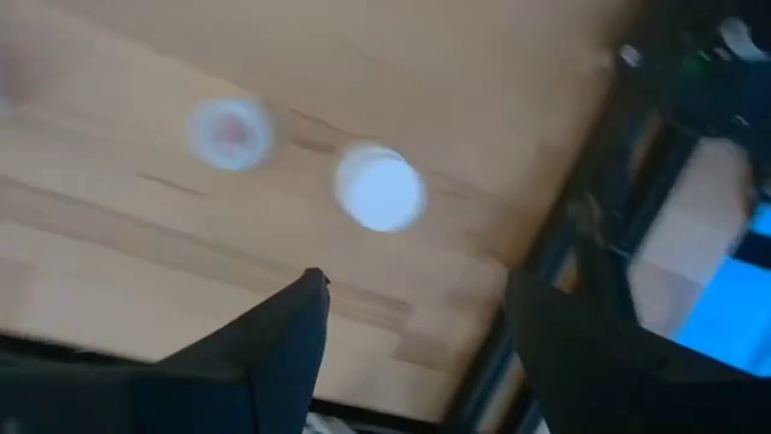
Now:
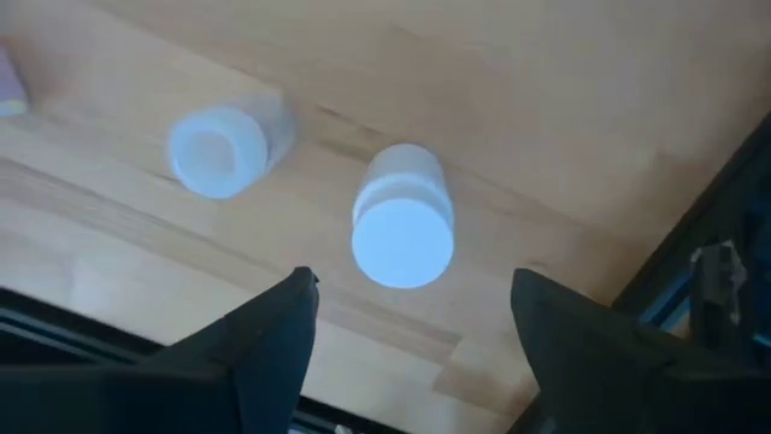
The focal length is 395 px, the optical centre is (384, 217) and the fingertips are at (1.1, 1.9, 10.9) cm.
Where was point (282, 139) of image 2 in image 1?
[264, 137]
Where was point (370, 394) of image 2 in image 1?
[338, 371]
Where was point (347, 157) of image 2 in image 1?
[317, 151]
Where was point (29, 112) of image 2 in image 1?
[6, 115]
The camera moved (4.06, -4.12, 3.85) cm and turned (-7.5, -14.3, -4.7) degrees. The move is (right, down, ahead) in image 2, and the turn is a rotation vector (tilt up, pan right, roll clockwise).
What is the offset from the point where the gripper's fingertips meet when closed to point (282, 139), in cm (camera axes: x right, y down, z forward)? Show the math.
Same point in image 1: (264, 137)
Lens distortion: small
With the camera's turn undone = (264, 137) rotated by (7.5, 14.3, 4.7) degrees = (373, 80)
Parallax in x = 373 - 282 = 91 px
Pixels from centre = 373 - 384 = -11 px
Depth = (focal length * move right - pixels from centre * move ahead) / parallax = (395 * 4.06 - (-11) * 3.85) / 91 = (1603.7 - (-42.35)) / 91 = 1646.05 / 91 = 18.1 cm
Right of the camera = (x - centre x) * depth / focal length = (282 - 384) * 18.1 / 395 = -4.7 cm
Down from the camera = (y - centre y) * depth / focal length = (139 - 217) * 18.1 / 395 = -3.6 cm
From the fingertips = (right, down, depth) - fingertips = (-4.7, -3.6, 18.1) - (1.1, 1.9, 10.9) = (-5.8, -5.5, 7.2) cm
Would the fingertips close on that exact spot? no
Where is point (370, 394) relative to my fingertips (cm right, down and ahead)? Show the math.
Same point in image 1: (338, 371)
Lens distortion: small
With the camera's turn undone = (338, 371) rotated by (7.5, 14.3, 4.7) degrees = (427, 314)
Parallax in y = 314 - 394 = -80 px
Pixels from centre = 314 - 217 = 97 px
Depth = (focal length * move down - pixels from centre * move ahead) / parallax = (395 * (-4.12) - 97 * 3.85) / (-80) = (-1627.4 - 373.45) / (-80) = -2000.85 / (-80) = 25.0 cm
Right of the camera = (x - centre x) * depth / focal length = (370 - 384) * 25.0 / 395 = -0.9 cm
Down from the camera = (y - centre y) * depth / focal length = (394 - 217) * 25.0 / 395 = 11.2 cm
From the fingertips = (right, down, depth) - fingertips = (-0.9, 11.2, 25.0) - (1.1, 1.9, 10.9) = (-2.0, 9.3, 14.1) cm
Would the fingertips close on that exact spot? no
